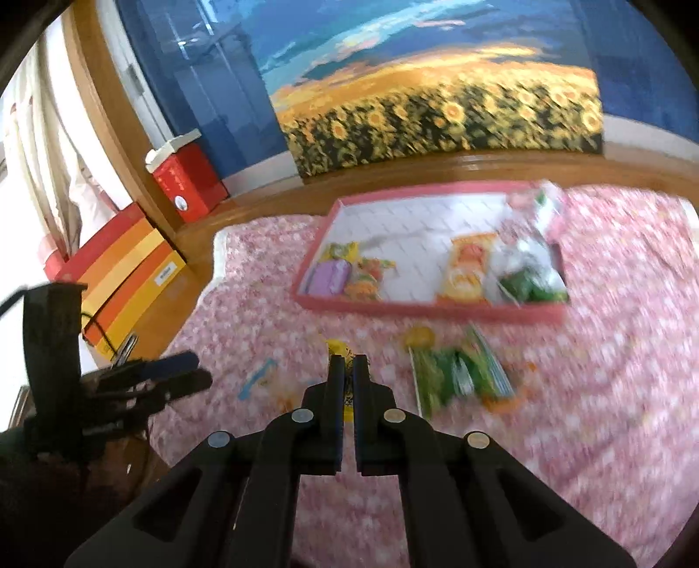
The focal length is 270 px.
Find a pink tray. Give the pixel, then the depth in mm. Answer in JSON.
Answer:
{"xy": [419, 309], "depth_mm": 230}

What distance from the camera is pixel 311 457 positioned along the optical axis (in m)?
0.063

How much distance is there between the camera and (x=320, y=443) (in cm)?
6.8

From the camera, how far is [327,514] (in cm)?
13.9

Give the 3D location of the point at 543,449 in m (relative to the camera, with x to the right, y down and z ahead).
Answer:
(0.130, 0.105, 0.122)

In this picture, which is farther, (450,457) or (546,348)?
(546,348)

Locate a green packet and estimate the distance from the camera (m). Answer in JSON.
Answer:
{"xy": [459, 375], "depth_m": 0.164}

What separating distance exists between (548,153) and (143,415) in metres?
0.479

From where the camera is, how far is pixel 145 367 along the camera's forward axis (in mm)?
182

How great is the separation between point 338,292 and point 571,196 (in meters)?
0.315

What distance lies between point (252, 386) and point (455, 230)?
0.283 meters

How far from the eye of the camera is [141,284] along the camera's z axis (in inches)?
22.12

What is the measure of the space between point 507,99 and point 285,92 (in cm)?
33.1

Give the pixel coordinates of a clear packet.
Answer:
(266,380)

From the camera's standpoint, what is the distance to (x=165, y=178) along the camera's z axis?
0.520m

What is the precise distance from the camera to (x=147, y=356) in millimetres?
511

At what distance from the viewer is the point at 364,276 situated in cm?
27.9

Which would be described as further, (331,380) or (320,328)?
(320,328)

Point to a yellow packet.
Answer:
(341, 349)

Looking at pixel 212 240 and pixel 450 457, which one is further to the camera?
pixel 212 240

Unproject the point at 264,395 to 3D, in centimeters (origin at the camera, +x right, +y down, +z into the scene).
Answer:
(-8.4, 10.0, 24.1)
